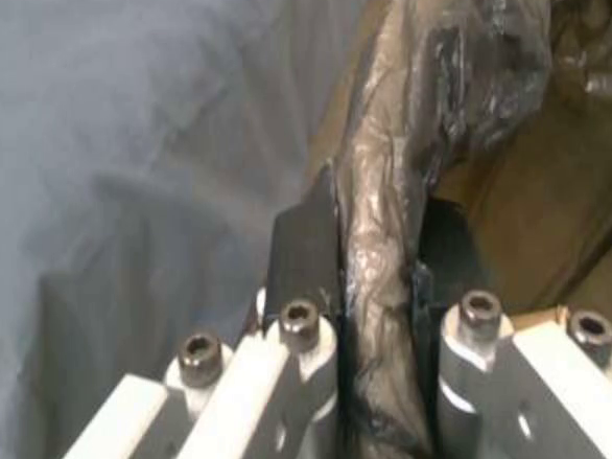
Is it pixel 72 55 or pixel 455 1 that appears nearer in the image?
pixel 455 1

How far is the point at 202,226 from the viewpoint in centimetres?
33.7

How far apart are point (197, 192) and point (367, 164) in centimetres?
22.6

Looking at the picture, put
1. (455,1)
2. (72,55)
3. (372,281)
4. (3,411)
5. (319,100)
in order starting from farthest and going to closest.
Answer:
(319,100), (72,55), (3,411), (455,1), (372,281)

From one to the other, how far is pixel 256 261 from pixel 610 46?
264 mm

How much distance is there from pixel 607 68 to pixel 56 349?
0.895ft

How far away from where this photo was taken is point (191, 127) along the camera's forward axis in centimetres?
33.1

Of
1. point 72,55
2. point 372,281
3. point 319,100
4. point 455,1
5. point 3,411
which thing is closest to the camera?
point 372,281

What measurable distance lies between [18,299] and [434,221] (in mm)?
209

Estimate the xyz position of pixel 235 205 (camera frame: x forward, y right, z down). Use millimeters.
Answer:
(371, -50, -13)

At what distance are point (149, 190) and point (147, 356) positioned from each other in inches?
3.17

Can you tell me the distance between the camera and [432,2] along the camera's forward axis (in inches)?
5.14

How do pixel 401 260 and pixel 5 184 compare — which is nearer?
pixel 401 260

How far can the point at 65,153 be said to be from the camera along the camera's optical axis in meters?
0.281

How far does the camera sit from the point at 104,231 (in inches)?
10.89

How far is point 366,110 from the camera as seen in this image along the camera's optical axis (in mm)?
127

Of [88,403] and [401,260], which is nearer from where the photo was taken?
[401,260]

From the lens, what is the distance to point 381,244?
0.375 ft

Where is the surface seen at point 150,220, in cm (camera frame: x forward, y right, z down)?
(29.9, -9.0, -0.4)

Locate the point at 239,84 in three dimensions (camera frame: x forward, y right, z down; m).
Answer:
(0.375, -0.048, -0.080)

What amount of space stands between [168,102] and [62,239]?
0.307ft

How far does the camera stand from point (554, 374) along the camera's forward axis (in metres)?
0.078

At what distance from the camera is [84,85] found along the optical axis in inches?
12.16
